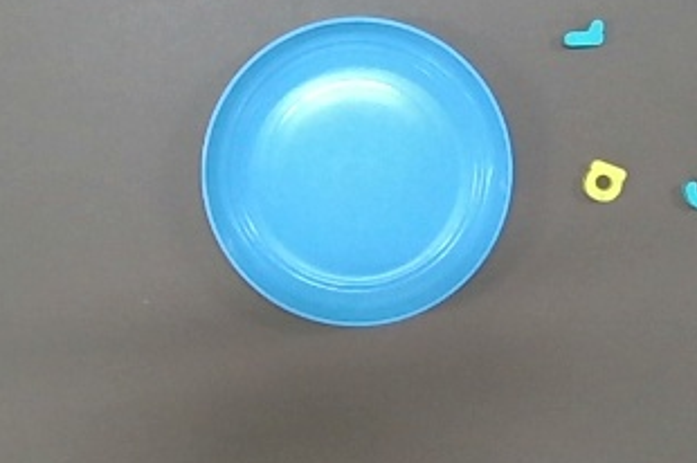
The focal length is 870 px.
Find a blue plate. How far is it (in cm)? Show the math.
Position in the image: (356, 174)
Opposite edges: (203, 171), (511, 171)
Span in the image = 511 - 203 = 308 px
Real span ≈ 19.7 cm
Depth = focal length × real span / span in the image = 870 × 19.7 / 308 = 55.6 cm
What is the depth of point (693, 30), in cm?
57.2
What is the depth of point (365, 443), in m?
0.599
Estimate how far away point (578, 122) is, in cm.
57.7
